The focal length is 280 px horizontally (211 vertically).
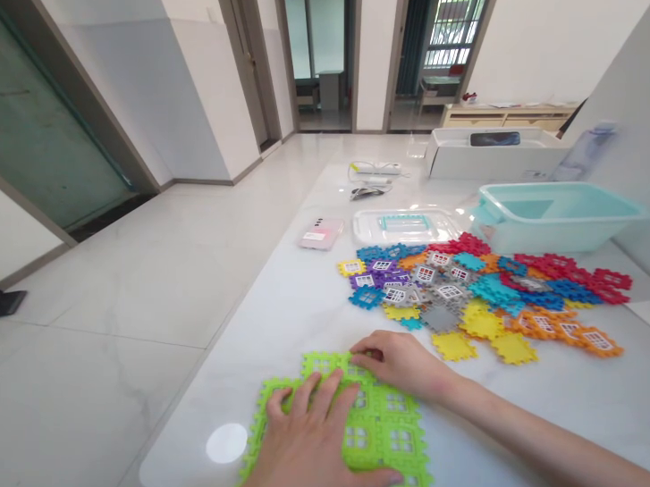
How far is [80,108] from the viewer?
1.986m

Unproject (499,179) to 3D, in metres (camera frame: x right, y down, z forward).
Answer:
(0.525, -0.249, 0.854)

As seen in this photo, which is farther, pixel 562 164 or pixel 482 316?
pixel 562 164

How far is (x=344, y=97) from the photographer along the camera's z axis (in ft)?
18.680

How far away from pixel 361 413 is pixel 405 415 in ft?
0.164

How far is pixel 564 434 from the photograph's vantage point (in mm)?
230

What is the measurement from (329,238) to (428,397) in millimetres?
436

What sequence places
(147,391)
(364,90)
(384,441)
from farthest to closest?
(364,90) → (147,391) → (384,441)

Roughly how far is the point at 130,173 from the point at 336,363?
2939 mm

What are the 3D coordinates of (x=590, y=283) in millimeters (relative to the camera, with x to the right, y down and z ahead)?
(467, 93, 478)

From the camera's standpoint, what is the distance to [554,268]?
50.3 cm

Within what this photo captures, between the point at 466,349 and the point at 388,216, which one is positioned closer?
the point at 466,349

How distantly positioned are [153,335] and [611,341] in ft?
5.069

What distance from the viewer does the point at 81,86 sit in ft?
6.218

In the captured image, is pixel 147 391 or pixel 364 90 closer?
pixel 147 391

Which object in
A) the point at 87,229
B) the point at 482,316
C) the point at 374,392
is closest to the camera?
the point at 374,392

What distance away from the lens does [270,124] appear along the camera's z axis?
140.54 inches

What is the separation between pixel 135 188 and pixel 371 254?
2.931 m

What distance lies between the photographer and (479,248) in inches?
22.02

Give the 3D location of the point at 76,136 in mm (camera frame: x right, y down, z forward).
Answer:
(-1768, -997, 2060)

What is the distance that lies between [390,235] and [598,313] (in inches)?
15.07

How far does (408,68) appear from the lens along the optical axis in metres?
5.335

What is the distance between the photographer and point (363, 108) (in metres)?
3.652
